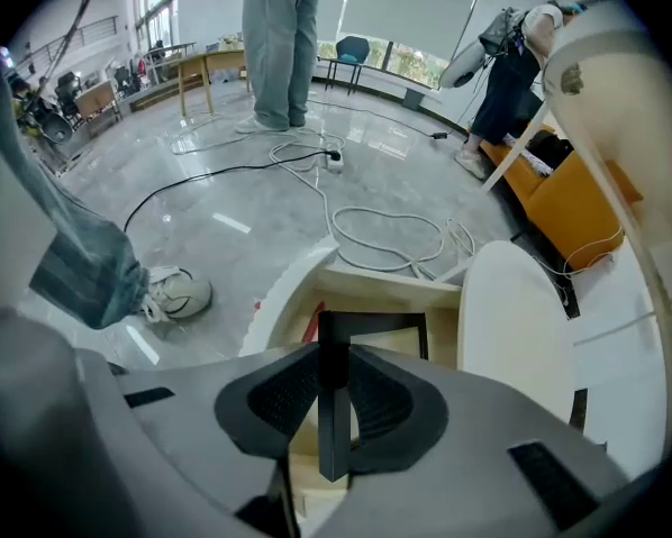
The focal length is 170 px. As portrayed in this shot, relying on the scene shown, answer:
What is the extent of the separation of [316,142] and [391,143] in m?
0.470

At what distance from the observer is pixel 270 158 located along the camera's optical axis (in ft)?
1.796

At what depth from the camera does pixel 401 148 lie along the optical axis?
807 millimetres

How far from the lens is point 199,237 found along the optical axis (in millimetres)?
355

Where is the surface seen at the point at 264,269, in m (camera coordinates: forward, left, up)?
(0.352, 0.154, -0.001)

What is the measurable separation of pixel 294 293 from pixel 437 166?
106.4 centimetres

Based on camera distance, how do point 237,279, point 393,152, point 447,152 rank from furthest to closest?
point 447,152
point 393,152
point 237,279

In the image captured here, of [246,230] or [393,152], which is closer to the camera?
[246,230]

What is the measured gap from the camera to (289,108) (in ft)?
2.091

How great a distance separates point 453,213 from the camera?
0.584m

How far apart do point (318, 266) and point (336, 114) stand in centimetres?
135.5

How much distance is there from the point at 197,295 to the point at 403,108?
9.680ft

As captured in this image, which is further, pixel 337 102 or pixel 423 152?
pixel 337 102

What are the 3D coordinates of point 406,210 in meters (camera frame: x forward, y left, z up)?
(0.528, -0.236, 0.194)

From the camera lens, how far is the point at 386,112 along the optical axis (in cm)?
126.7

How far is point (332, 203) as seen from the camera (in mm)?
479

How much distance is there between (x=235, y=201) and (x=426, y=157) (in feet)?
3.369

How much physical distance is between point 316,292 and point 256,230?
25.8cm

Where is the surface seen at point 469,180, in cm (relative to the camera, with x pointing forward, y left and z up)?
(82.0, -83.2, 54.2)

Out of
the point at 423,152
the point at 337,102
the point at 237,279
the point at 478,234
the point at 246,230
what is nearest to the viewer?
the point at 237,279

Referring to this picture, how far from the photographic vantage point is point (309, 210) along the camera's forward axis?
0.451m

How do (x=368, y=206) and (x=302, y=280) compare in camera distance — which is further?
(x=368, y=206)

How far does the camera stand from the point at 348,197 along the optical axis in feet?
1.661
